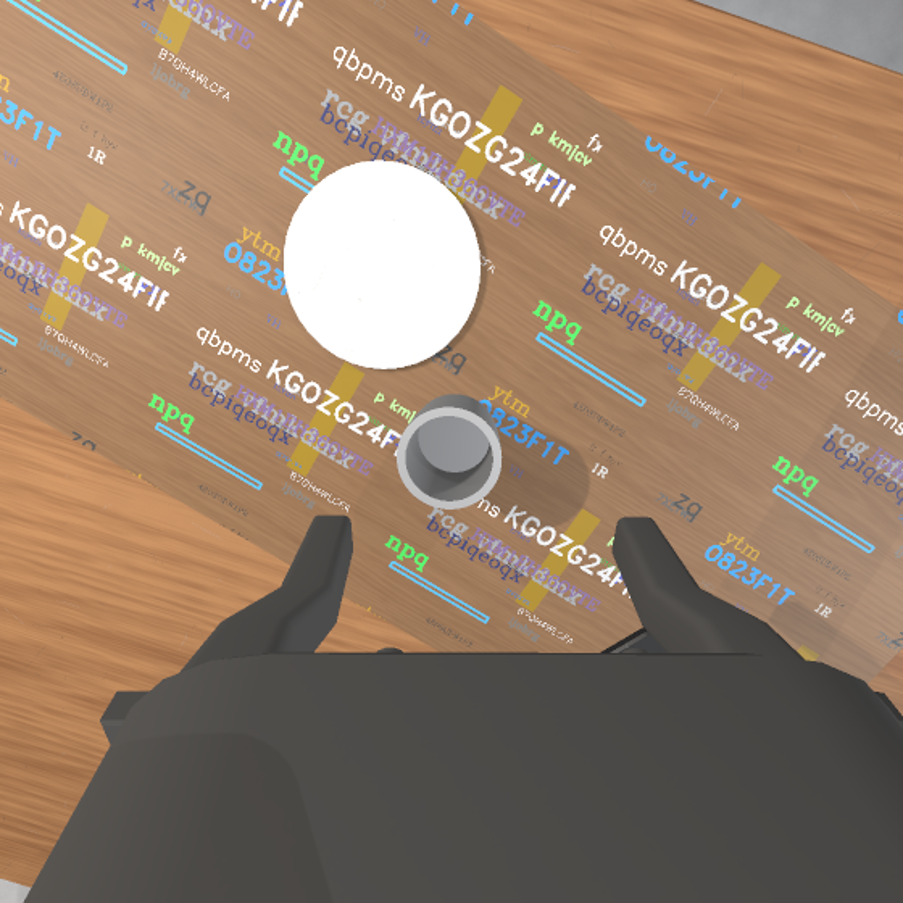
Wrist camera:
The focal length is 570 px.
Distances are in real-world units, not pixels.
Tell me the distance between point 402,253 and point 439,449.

~10.1 cm

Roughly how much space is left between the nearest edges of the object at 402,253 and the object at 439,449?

~2.1 cm

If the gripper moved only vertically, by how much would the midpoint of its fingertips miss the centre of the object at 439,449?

~2.0 cm

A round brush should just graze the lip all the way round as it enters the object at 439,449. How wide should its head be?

~4.0 cm

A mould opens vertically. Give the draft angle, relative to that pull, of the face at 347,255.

~90 deg

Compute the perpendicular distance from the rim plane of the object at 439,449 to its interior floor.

~4.6 cm

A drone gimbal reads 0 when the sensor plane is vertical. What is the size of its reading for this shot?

~76 deg

